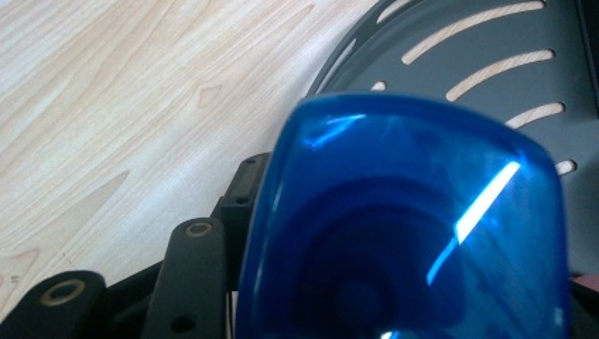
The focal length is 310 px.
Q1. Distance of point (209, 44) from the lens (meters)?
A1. 0.22 meters

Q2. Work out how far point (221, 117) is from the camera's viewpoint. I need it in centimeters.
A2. 21 centimeters

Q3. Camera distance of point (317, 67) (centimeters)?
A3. 22 centimeters

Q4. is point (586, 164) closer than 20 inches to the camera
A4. yes

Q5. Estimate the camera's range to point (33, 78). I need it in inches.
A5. 8 inches

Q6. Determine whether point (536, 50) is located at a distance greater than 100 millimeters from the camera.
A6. yes

